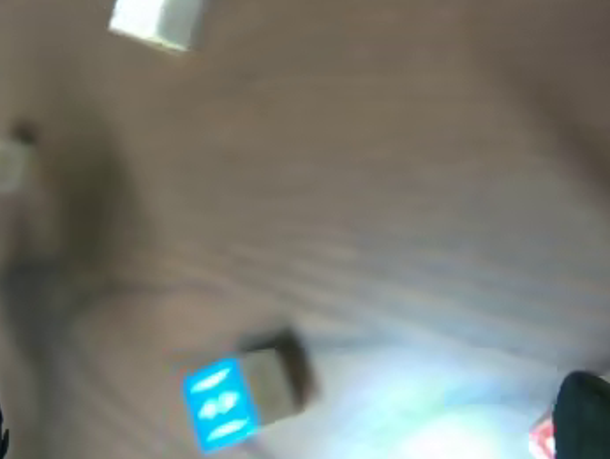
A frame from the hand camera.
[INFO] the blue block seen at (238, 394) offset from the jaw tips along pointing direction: 0.103 metres
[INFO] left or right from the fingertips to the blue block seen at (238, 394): left
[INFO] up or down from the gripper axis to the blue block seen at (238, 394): down
